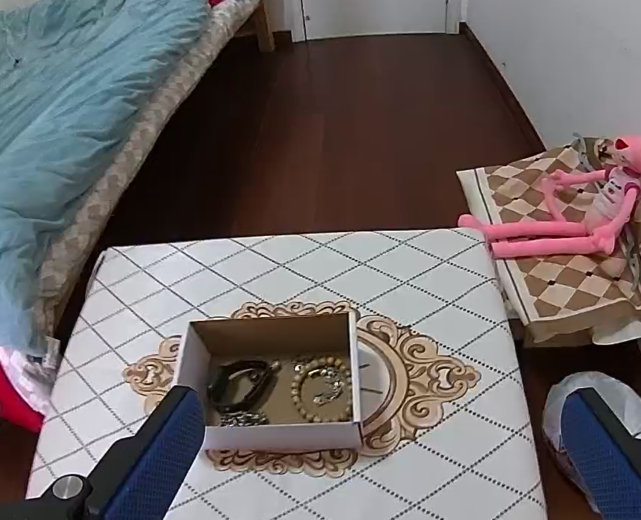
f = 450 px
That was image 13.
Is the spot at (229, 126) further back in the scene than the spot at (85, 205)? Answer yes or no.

yes

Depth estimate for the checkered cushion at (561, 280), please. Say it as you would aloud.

seventy-eight centimetres

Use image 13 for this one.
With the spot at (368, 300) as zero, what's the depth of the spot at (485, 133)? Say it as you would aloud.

one hundred centimetres

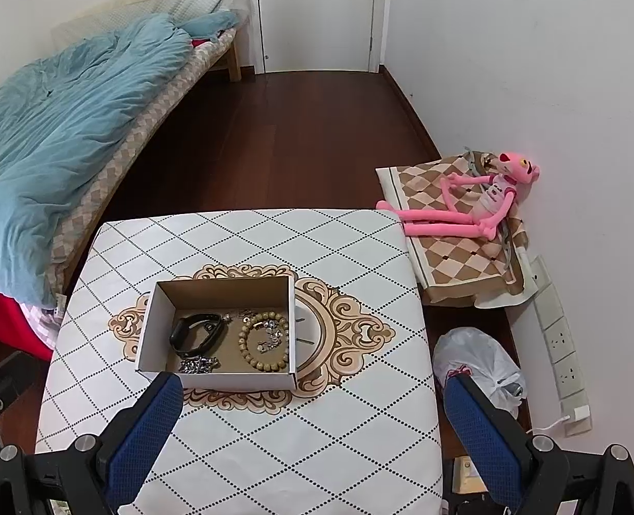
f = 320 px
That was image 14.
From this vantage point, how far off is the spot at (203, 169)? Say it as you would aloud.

one hundred thirty-six centimetres

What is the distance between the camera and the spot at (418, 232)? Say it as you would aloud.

eighty-one centimetres

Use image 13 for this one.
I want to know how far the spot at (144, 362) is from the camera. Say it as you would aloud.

fifty-two centimetres

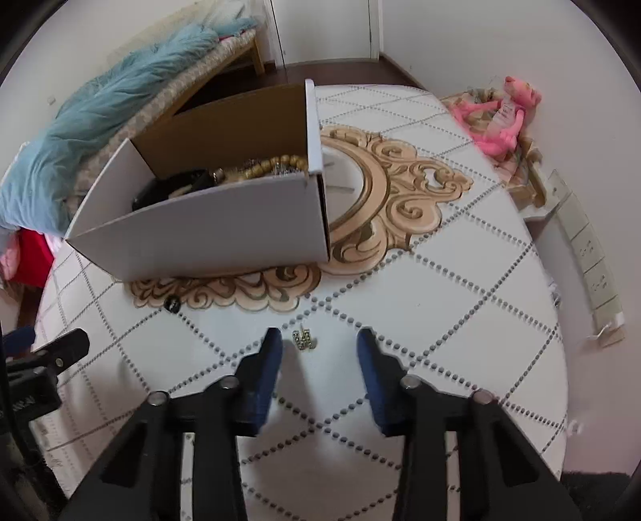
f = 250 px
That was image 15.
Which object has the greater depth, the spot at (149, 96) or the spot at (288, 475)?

the spot at (149, 96)

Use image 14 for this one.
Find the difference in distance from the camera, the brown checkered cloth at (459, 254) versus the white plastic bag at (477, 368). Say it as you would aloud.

twelve centimetres

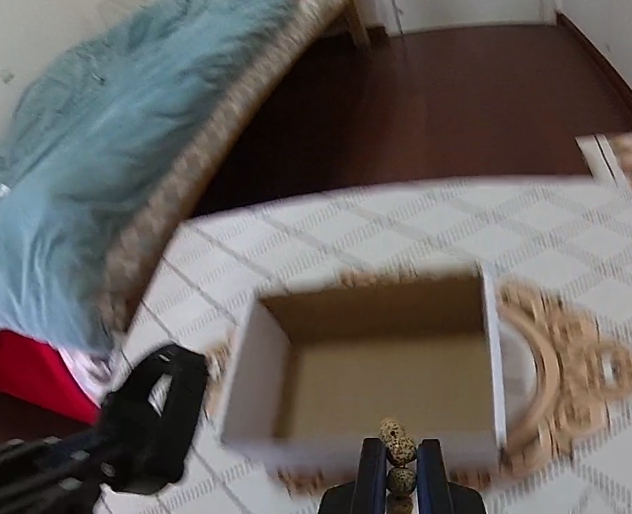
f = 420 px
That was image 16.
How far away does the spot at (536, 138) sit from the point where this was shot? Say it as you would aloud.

one hundred seventeen centimetres

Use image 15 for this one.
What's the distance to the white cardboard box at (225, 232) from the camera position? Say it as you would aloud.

twelve centimetres

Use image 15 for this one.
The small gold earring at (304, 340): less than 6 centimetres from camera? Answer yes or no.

no

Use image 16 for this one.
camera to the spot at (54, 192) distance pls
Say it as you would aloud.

fifty-two centimetres

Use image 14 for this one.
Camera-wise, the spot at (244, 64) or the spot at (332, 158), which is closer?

the spot at (332, 158)

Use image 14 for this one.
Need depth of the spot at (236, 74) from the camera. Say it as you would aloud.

two hundred one centimetres

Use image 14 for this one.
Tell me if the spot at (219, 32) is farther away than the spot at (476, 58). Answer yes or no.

yes

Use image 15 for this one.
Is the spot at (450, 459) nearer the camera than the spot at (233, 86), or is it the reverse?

the spot at (450, 459)

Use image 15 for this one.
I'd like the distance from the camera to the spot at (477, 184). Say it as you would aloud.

seventeen centimetres

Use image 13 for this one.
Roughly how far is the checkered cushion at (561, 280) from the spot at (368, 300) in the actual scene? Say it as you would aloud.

forty-seven centimetres

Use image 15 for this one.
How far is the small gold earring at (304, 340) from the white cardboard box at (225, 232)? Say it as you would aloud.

seven centimetres

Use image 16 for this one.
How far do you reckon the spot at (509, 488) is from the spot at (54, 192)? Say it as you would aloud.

sixty-four centimetres

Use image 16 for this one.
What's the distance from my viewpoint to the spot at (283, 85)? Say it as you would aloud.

two hundred five centimetres

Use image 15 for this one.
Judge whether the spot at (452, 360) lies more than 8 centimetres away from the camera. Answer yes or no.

yes

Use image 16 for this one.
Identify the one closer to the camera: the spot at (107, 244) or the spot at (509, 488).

the spot at (509, 488)

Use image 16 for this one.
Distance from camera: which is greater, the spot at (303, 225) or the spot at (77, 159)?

the spot at (77, 159)

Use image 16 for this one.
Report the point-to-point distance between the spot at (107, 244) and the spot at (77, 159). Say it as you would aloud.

fifteen centimetres

